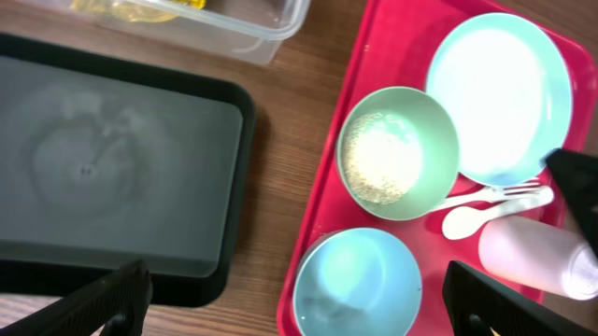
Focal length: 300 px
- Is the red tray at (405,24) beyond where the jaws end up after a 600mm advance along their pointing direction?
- No
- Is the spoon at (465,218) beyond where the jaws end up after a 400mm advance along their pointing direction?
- No
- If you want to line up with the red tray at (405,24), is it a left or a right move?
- Right, no doubt.
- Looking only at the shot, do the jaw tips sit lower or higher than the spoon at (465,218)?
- In the shot, the jaw tips appear lower than the spoon at (465,218).
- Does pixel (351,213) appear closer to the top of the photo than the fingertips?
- Yes.
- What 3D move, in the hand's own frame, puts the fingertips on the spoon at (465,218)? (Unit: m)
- The gripper should go 0.182m right, 0.122m down and 0.202m forward.
